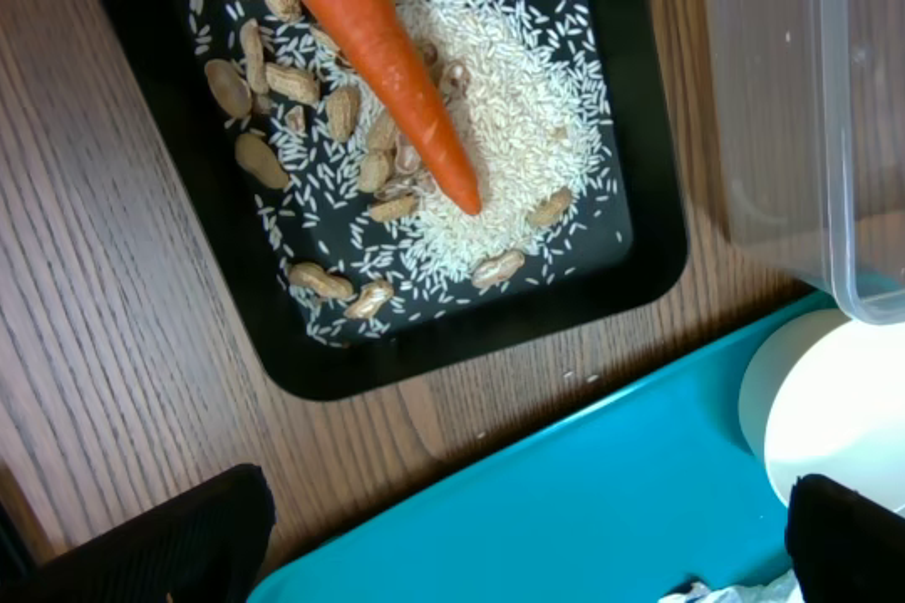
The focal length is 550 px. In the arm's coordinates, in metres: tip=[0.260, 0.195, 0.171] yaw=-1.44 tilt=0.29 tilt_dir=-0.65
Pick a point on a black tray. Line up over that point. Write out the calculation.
Black tray: at (322, 374)
Going straight down, the gripper lands at: (455, 282)
Offset right in the picture ≈ -0.060 m
Offset up in the picture ≈ -0.036 m
Picture right, in the arm's axes = (cos(yaw), sin(yaw)) = (cos(-1.44), sin(-1.44)) = (0.130, -0.991)
Picture up, in the arm's axes = (-sin(yaw), cos(yaw)) = (0.991, 0.130)
Move = offset right × picture right + offset up × picture up = -0.060 × (0.130, -0.991) + (-0.036) × (0.991, 0.130) = (-0.043, 0.055) m
Target = tip + move = (0.260, 0.195) + (-0.043, 0.055) = (0.217, 0.250) m
Length of the move = √((-0.043)² + 0.055²) = 0.070 m
Lined up before the move (within 0.02 m)? 0.070 ≥ 0.02, so no
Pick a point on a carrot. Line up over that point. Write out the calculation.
Carrot: at (379, 49)
Going straight down, the gripper lands at: (455, 282)
Offset right in the picture ≈ -0.028 m
Offset up in the picture ≈ 0.096 m
Picture right, in the arm's axes = (cos(yaw), sin(yaw)) = (cos(-1.44), sin(-1.44)) = (0.130, -0.991)
Picture up, in the arm's axes = (-sin(yaw), cos(yaw)) = (0.991, 0.130)
Move = offset right × picture right + offset up × picture up = -0.028 × (0.130, -0.991) + 0.096 × (0.991, 0.130) = (0.091, 0.040) m
Target = tip + move = (0.260, 0.195) + (0.091, 0.040) = (0.351, 0.235) m
Length of the move = √(0.091² + 0.040²) = 0.099 m
Lined up before the move (within 0.02 m)? 0.099 ≥ 0.02, so no
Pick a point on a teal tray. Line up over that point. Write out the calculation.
Teal tray: at (624, 505)
Going straight down, the gripper lands at: (455, 282)
Offset right in the picture ≈ 0.094 m
Offset up in the picture ≈ -0.134 m
Picture right, in the arm's axes = (cos(yaw), sin(yaw)) = (cos(-1.44), sin(-1.44)) = (0.130, -0.991)
Picture up, in the arm's axes = (-sin(yaw), cos(yaw)) = (0.991, 0.130)
Move = offset right × picture right + offset up × picture up = 0.094 × (0.130, -0.991) + (-0.134) × (0.991, 0.130) = (-0.121, -0.111) m
Target = tip + move = (0.260, 0.195) + (-0.121, -0.111) = (0.139, 0.084) m
Length of the move = √((-0.121)² + (-0.111)²) = 0.164 m
Lined up before the move (within 0.02 m)? 0.164 ≥ 0.02, so no
